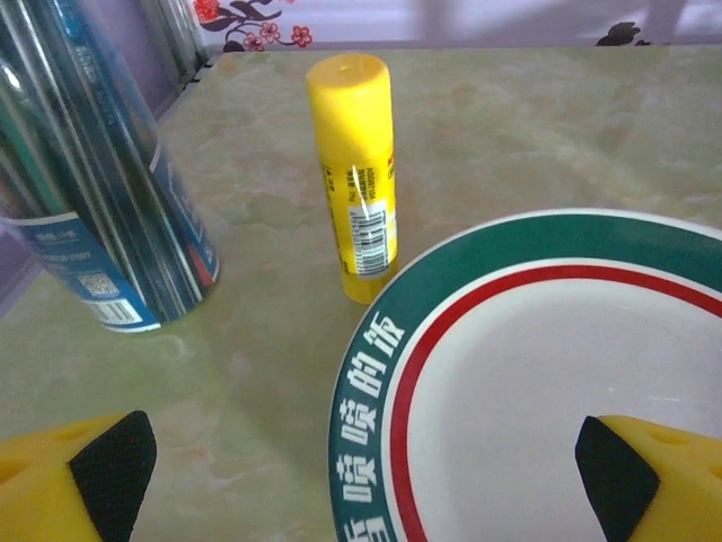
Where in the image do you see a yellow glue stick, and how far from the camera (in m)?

(358, 181), 0.152 m

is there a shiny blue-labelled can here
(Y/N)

Y

